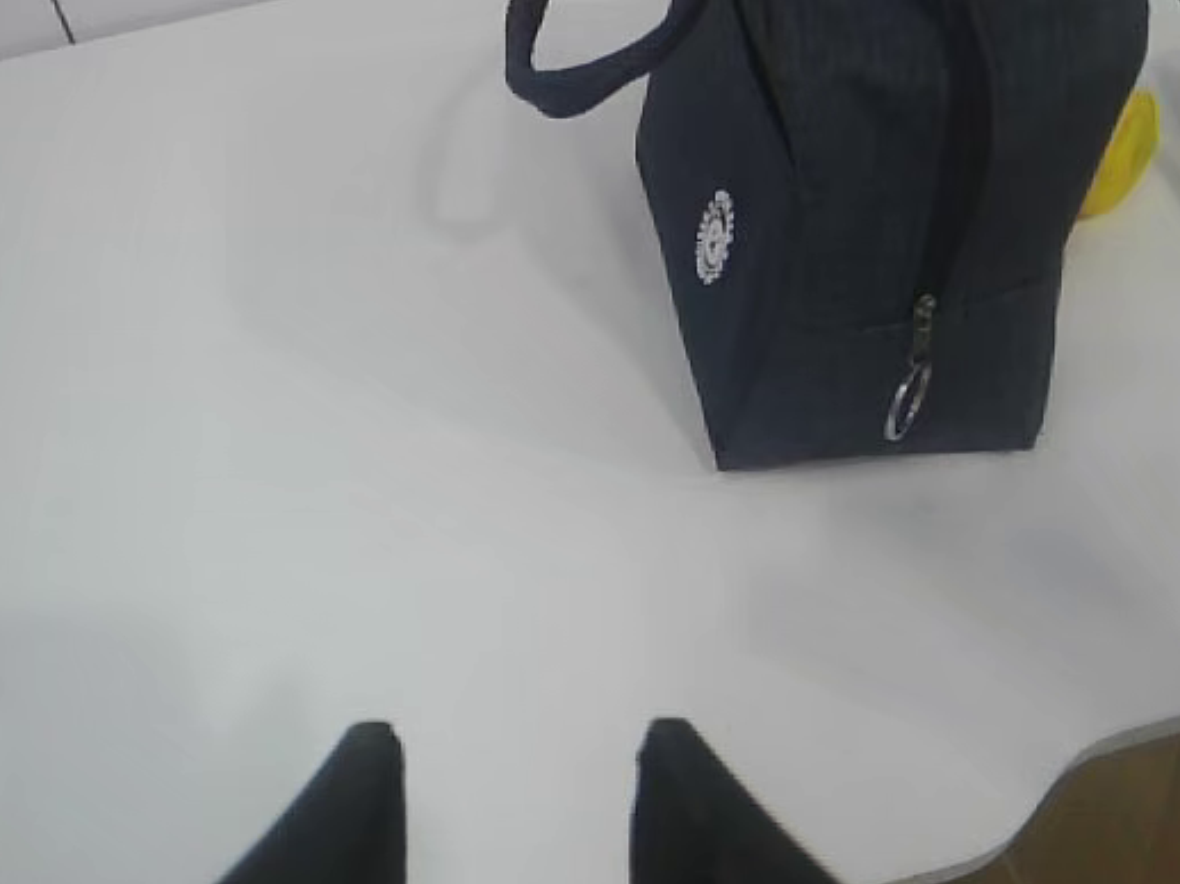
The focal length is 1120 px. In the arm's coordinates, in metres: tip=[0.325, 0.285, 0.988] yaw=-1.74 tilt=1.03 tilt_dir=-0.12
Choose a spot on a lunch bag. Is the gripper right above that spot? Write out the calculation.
Lunch bag: pixel (859, 203)
Where the gripper would land: below the picture
Error right in the picture ≈ 0.101 m
Error up in the picture ≈ 0.250 m
Picture right, in the arm's axes = (cos(yaw), sin(yaw)) = (cos(-1.74), sin(-1.74)) = (-0.168, -0.986)
Picture up, in the arm's axes = (-sin(yaw), cos(yaw)) = (0.986, -0.168)
Move = error right × picture right + error up × picture up = 0.101 × (-0.168, -0.986) + 0.250 × (0.986, -0.168) = (0.230, -0.142) m
New position = tip + move = (0.325, 0.285) + (0.230, -0.142) = (0.555, 0.143) m
Length of the move = √(0.230² + (-0.142)²) = 0.270 m
Lined up (within 0.02 m)? 0.270 ≥ 0.02, so no
